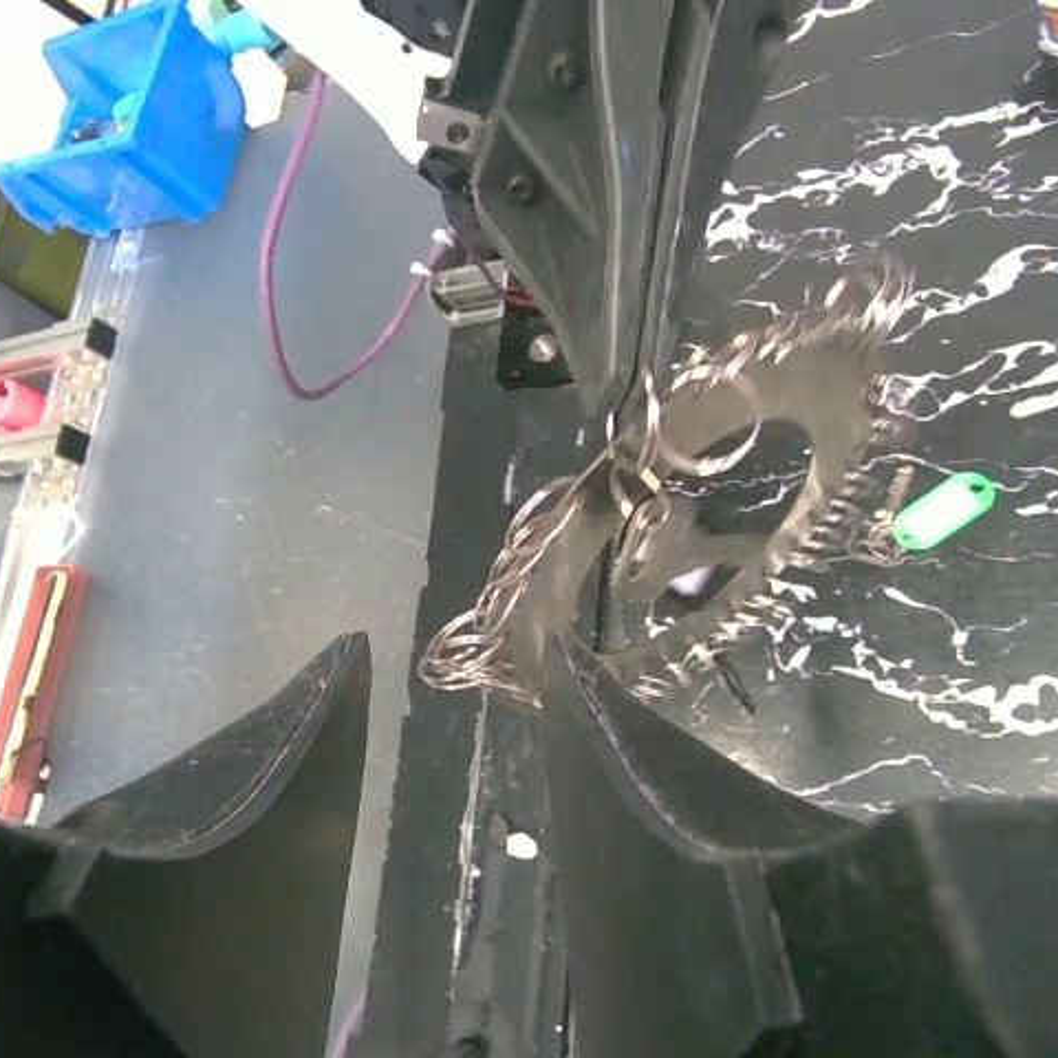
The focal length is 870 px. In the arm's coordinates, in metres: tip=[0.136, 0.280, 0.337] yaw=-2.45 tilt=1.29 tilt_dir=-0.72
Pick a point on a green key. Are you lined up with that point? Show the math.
Green key: at (964, 497)
Going straight down, the gripper lands at: (779, 805)
Gap right in the picture ≈ 0.104 m
Gap up in the picture ≈ 0.137 m
Picture right, in the arm's axes = (cos(yaw), sin(yaw)) = (cos(-2.45), sin(-2.45)) = (-0.770, -0.638)
Picture up, in the arm's axes = (-sin(yaw), cos(yaw)) = (0.638, -0.770)
Move = gap right × picture right + gap up × picture up = 0.104 × (-0.770, -0.638) + 0.137 × (0.638, -0.770) = (0.007, -0.172) m
Goal = tip + move = (0.136, 0.280) + (0.007, -0.172) = (0.143, 0.108) m
Length of the move = √(0.007² + (-0.172)²) = 0.172 m
Lined up (within 0.02 m)? 0.172 ≥ 0.02, so no
